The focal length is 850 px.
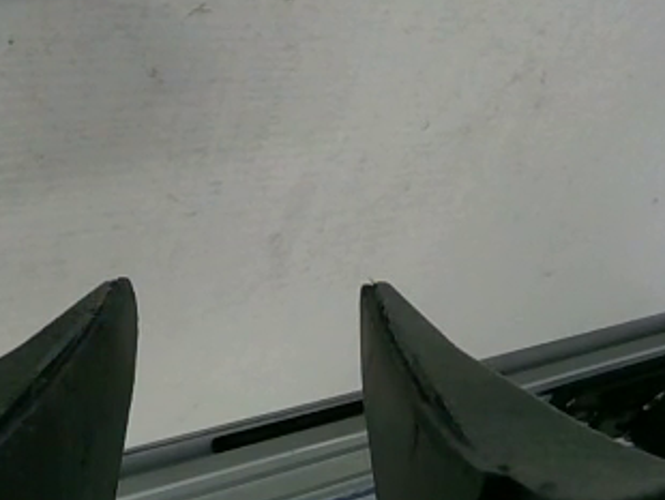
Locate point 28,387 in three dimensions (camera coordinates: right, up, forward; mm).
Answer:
(-34, -15, 94)

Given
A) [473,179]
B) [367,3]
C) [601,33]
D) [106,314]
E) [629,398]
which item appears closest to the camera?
[106,314]

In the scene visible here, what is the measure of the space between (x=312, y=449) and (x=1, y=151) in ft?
0.802

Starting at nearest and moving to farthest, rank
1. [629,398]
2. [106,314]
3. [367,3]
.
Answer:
[106,314], [367,3], [629,398]

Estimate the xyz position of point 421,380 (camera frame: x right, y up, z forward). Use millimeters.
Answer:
(10, -15, 99)

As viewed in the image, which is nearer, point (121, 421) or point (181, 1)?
point (121, 421)

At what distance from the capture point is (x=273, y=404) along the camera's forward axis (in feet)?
1.171

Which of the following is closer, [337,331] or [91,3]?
[91,3]

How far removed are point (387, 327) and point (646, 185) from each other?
28.2cm

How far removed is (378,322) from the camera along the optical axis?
0.417ft

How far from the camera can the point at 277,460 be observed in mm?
398

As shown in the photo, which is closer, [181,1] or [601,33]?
[181,1]

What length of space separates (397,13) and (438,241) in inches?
4.45

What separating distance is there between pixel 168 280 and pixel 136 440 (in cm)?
9.1

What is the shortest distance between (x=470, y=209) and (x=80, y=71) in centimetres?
16.7

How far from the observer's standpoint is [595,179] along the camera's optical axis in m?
0.347

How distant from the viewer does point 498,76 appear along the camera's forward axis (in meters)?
0.274

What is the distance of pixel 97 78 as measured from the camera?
0.204 meters

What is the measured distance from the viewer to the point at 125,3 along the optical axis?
193 mm

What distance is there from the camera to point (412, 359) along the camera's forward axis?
106mm

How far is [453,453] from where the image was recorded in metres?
0.077

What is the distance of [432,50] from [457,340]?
175 millimetres

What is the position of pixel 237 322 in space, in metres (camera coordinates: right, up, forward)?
(-0.035, -0.026, 0.304)
